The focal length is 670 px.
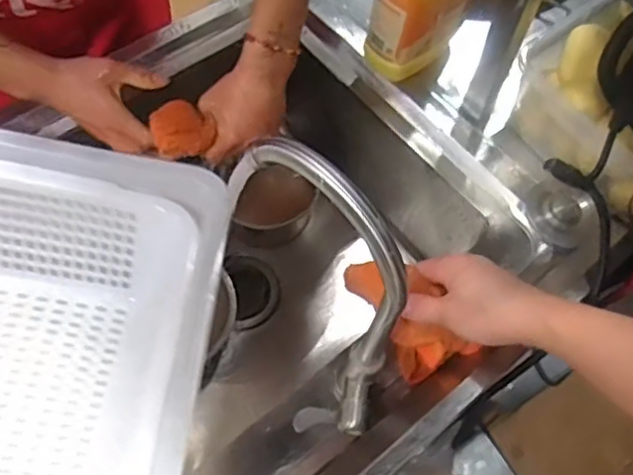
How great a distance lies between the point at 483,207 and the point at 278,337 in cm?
35.2

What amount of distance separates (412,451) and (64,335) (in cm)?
36.3

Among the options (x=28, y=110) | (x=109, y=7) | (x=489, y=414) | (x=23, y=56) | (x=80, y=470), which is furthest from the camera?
(x=489, y=414)

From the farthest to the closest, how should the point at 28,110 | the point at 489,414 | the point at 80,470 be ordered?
the point at 489,414 → the point at 28,110 → the point at 80,470

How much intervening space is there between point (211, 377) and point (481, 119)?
48.8 centimetres

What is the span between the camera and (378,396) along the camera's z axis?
68.5cm

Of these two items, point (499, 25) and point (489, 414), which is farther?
point (489, 414)

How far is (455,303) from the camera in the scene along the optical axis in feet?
1.797

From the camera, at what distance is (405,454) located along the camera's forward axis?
0.528 metres

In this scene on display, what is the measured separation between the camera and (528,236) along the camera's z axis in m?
0.774

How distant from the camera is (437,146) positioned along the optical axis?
0.819 meters

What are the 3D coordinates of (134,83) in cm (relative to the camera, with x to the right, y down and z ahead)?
(-19.4, -16.4, 71.5)

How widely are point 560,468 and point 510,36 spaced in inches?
40.79

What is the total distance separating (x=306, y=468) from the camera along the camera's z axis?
2.088 feet

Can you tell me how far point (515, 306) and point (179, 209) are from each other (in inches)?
12.41

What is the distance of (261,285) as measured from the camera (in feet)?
3.225

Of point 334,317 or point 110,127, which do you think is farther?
point 334,317

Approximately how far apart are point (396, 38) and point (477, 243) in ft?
0.869

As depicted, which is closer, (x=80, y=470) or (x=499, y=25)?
(x=80, y=470)

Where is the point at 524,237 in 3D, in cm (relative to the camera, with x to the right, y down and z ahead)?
(24.2, 0.0, 77.6)

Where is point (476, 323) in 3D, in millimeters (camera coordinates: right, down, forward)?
(128, 69, 537)

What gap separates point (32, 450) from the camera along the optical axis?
61.2 cm

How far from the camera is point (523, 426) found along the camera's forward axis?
4.707 ft
